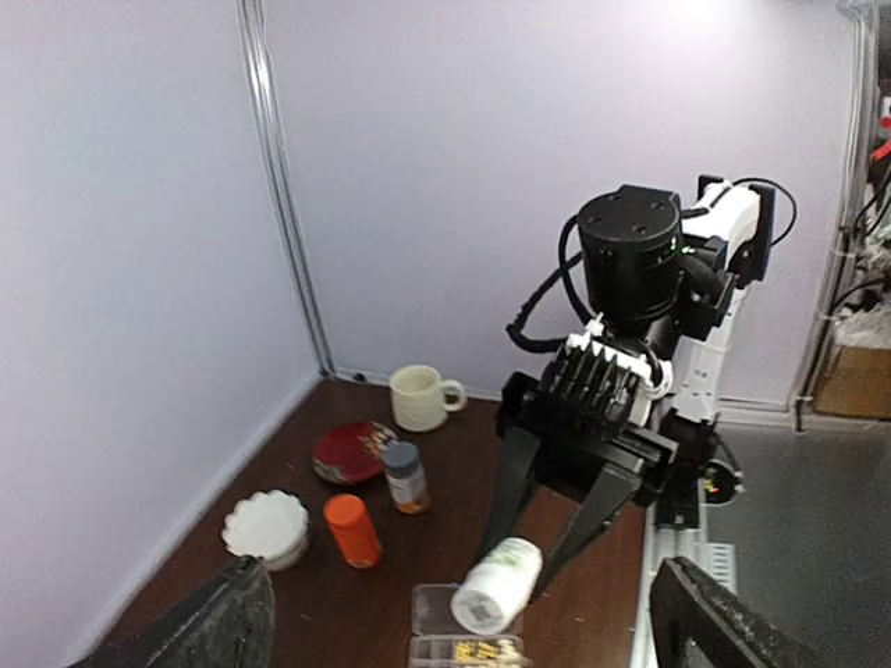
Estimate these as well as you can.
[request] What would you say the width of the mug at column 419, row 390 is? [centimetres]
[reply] roughly 13.4cm
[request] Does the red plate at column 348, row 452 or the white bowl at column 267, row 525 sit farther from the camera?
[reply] the red plate
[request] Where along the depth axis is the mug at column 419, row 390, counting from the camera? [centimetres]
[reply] Its depth is about 87.4cm.
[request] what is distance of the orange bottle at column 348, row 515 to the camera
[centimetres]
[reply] Maybe 55.5cm.
